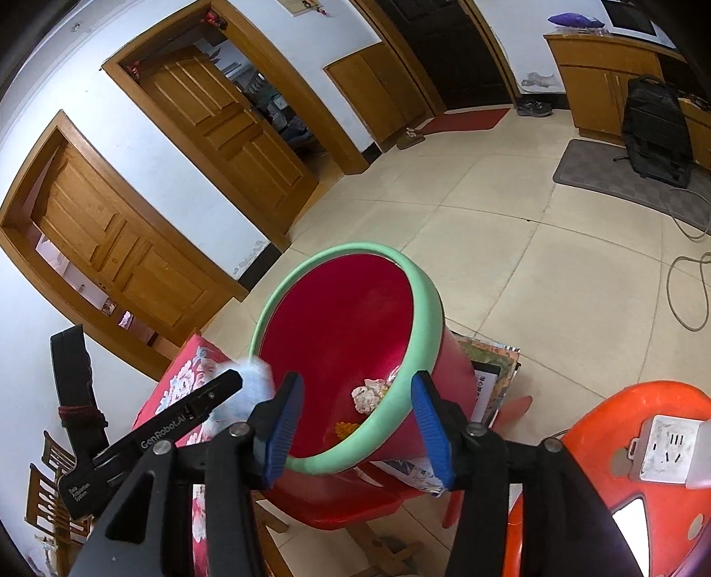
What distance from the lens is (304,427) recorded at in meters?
0.32

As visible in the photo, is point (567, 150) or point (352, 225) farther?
point (352, 225)

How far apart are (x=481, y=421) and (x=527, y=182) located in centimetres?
108.8

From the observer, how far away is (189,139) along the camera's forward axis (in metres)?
1.28

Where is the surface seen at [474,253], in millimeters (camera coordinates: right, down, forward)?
(427, -132, 920)

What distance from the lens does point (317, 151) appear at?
325.9 cm

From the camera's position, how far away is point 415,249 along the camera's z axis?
1119 millimetres

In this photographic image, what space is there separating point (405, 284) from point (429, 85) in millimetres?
2577

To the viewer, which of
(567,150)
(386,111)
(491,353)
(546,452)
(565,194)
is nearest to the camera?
(546,452)

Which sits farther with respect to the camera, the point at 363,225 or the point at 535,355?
the point at 363,225

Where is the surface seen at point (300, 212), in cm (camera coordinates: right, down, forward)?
(-45.6, -64.2, 222.1)

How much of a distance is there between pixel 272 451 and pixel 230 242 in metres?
1.81

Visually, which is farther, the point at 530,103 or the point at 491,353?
the point at 530,103

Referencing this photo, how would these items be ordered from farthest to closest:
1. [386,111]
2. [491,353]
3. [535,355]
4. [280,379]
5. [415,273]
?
[386,111]
[535,355]
[491,353]
[280,379]
[415,273]

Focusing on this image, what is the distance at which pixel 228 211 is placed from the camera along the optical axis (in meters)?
1.59

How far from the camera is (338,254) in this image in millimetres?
319

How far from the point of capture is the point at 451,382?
0.26 meters

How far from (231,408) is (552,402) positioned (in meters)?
0.66

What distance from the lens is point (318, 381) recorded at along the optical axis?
15.56 inches

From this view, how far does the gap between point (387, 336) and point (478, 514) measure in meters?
0.40

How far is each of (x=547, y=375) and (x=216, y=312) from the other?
6.988 ft

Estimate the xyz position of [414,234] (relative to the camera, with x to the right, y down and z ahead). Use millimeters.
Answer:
(260, -240, 1185)

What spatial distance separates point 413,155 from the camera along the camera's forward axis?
1.76 metres
